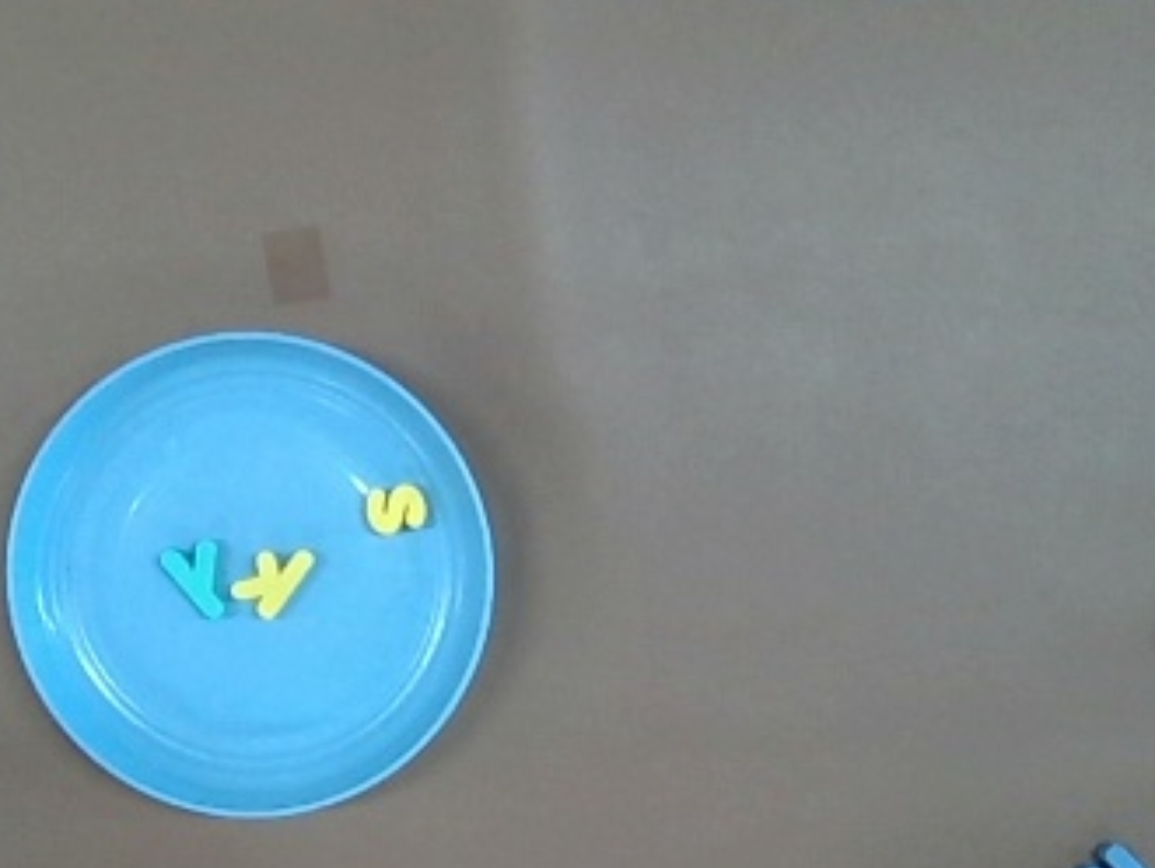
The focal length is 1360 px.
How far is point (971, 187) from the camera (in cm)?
55.9
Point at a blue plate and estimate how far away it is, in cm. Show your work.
Location: (250, 446)
Endpoints: (8, 574), (491, 574)
Size in the image = 491 - 8 = 483 px
Real size ≈ 19.6 cm
Distance from the camera = focal length · real size / size in the image = 1360 · 19.6 / 483 = 55.2 cm
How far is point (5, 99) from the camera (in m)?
0.549
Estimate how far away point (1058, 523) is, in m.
0.576
